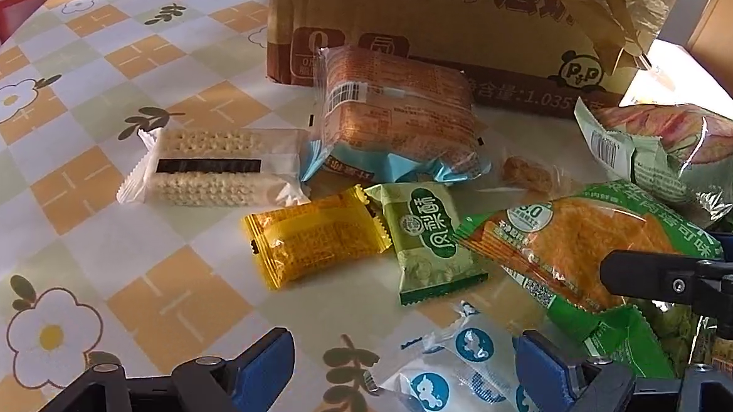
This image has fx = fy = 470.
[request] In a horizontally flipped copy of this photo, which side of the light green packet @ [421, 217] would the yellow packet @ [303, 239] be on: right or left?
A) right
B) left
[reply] A) right
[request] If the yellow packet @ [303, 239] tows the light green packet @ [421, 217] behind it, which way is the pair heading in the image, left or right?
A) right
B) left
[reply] B) left
